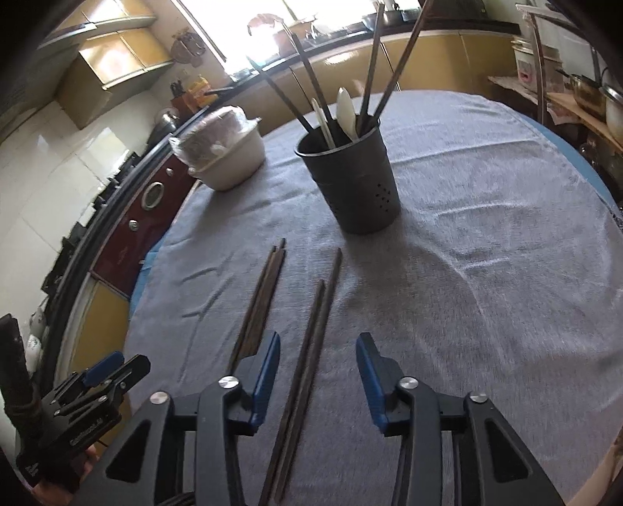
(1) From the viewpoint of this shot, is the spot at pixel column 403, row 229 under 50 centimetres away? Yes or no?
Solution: Yes.
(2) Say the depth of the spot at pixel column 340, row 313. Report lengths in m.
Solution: 0.206 metres.
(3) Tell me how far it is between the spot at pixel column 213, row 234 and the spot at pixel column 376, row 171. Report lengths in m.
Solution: 0.303 metres.
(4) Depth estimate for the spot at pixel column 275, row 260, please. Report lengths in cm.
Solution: 27.4 centimetres.
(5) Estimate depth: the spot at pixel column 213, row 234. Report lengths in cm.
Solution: 38.3 centimetres.
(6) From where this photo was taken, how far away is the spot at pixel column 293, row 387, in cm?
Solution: 18.5 centimetres.
